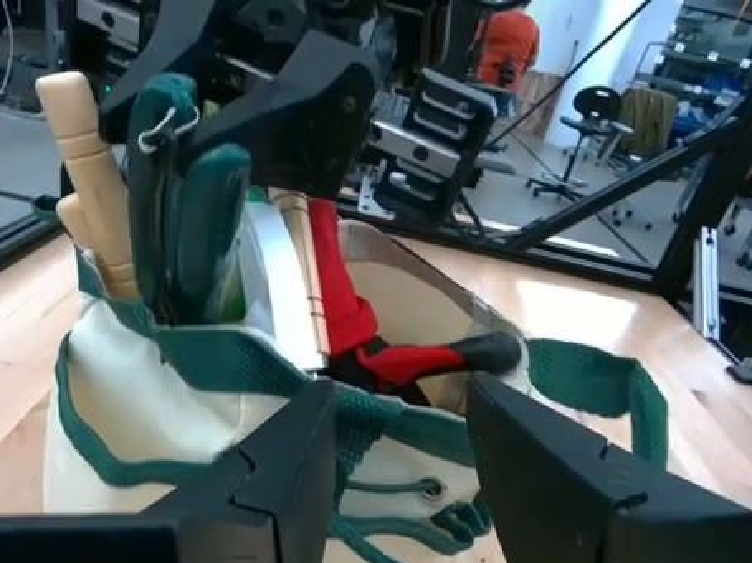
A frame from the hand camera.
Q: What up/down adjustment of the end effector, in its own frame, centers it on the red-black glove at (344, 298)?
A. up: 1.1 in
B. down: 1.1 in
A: B.
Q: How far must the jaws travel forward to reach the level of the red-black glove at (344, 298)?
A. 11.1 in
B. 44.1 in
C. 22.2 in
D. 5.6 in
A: D.
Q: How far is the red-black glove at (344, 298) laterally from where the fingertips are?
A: Left: 0.5 in.
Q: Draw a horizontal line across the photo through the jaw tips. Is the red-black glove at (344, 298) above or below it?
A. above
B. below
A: A.
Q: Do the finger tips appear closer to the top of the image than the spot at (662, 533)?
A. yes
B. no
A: A.
